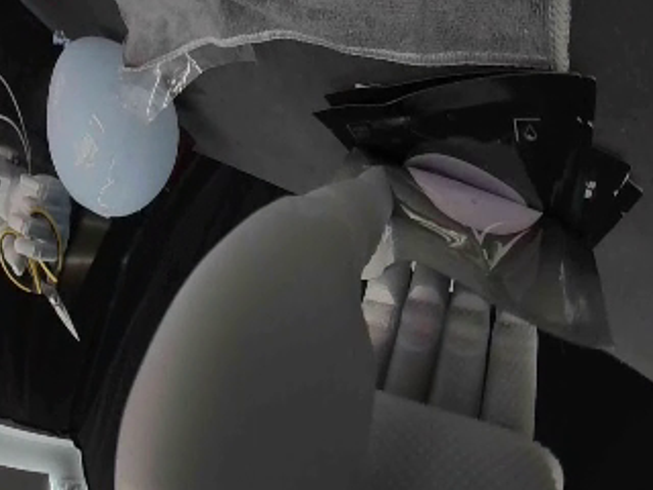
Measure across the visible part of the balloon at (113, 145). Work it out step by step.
Real size: about 18.1 cm
Endpoints: (113, 41), (113, 215)
Size in the image = 215 - 41 = 174 px
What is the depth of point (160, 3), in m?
0.160
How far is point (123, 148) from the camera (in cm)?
26.9
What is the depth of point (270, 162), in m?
0.377
